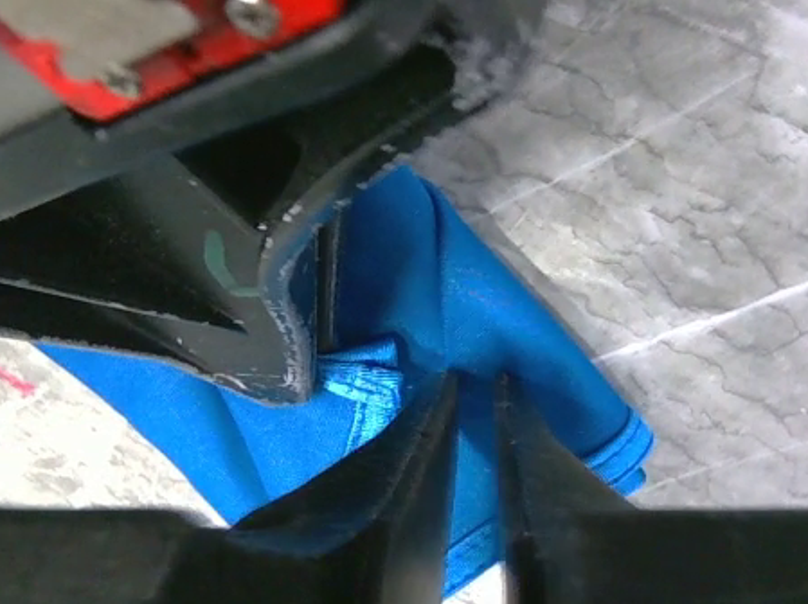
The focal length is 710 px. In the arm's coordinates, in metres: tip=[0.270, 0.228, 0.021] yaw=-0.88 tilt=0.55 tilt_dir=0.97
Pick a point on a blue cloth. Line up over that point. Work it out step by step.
Blue cloth: pixel (430, 304)
Spot straight below the gripper: (481, 373)
Error right in the image ≈ -0.008 m
Error up in the image ≈ 0.020 m
Image right, in the arm's axes = (cos(yaw), sin(yaw)) = (cos(-0.88), sin(-0.88)) = (0.637, -0.771)
Image up, in the arm's axes = (-sin(yaw), cos(yaw)) = (0.771, 0.637)
Move = error right × image right + error up × image up = -0.008 × (0.637, -0.771) + 0.020 × (0.771, 0.637) = (0.010, 0.019) m
Target = tip + move = (0.270, 0.228) + (0.010, 0.019) = (0.280, 0.247) m
Distance to move = √(0.010² + 0.019²) = 0.021 m
Lined up before moving (within 0.02 m)? 0.021 ≥ 0.02, so no
